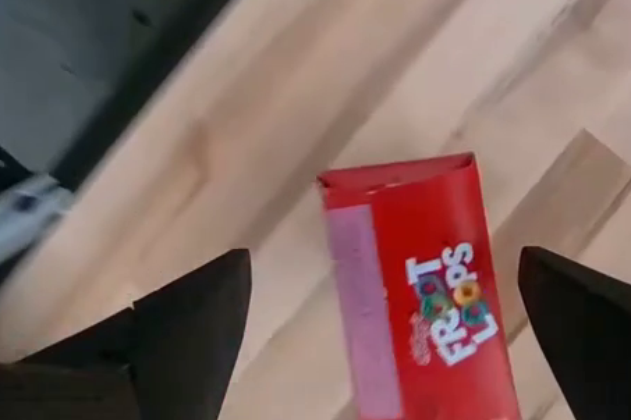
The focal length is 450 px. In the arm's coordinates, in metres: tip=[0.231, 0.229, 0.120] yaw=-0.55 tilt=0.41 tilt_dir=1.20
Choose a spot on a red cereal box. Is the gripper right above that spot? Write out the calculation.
Red cereal box: pixel (419, 295)
Going straight down, the gripper lands at: (392, 265)
Error right in the picture: about 0.006 m
Error up in the picture: about -0.007 m
Picture right, in the arm's axes = (cos(yaw), sin(yaw)) = (cos(-0.55), sin(-0.55)) = (0.853, -0.523)
Picture up, in the arm's axes = (-sin(yaw), cos(yaw)) = (0.523, 0.853)
Move = error right * picture right + error up * picture up = 0.006 * (0.853, -0.523) + (-0.007) * (0.523, 0.853) = (0.001, -0.009) m
New position = tip + move = (0.231, 0.229) + (0.001, -0.009) = (0.232, 0.220) m
Length of the move = sqrt(0.001^2 + (-0.009)^2) = 0.009 m
Lined up (within 0.02 m)? 0.009 < 0.02, so yes
